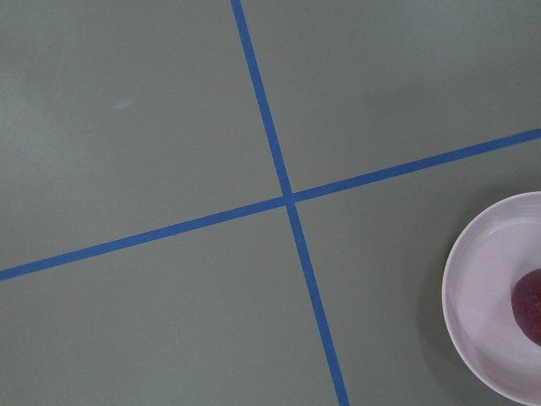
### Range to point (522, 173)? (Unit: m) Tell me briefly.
Point (522, 173) lies at roughly 0.404 meters from the camera.

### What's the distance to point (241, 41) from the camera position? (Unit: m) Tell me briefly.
The camera sees point (241, 41) at a depth of 0.423 meters.

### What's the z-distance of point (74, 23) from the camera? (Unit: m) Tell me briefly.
Point (74, 23) appears at a camera distance of 0.430 meters.

